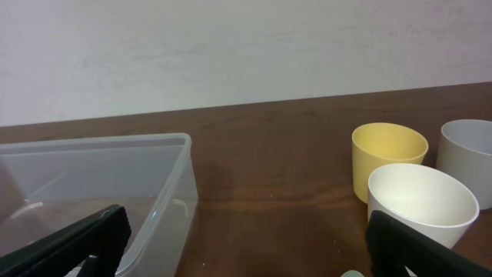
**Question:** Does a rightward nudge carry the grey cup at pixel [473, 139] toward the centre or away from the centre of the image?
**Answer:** Away from the centre.

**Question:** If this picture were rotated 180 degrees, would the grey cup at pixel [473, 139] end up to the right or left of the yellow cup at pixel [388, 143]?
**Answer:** Left.

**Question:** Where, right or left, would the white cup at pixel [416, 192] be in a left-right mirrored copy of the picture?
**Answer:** Left.

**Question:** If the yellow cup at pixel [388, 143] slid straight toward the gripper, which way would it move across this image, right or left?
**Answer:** Left.

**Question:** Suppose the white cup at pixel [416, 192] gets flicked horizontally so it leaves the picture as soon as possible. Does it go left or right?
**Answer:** Right.

